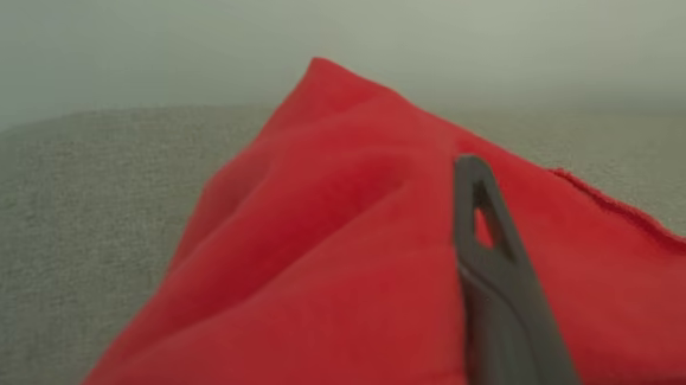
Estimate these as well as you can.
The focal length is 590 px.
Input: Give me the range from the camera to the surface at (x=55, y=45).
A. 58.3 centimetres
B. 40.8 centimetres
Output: B
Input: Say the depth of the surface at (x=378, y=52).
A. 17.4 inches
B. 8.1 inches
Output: A
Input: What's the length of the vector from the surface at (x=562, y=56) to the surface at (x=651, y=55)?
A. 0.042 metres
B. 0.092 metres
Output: B
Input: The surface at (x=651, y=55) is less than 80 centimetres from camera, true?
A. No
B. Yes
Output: B
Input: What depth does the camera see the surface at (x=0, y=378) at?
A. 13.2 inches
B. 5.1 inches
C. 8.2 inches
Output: C
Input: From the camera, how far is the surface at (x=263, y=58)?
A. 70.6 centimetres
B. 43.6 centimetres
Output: B
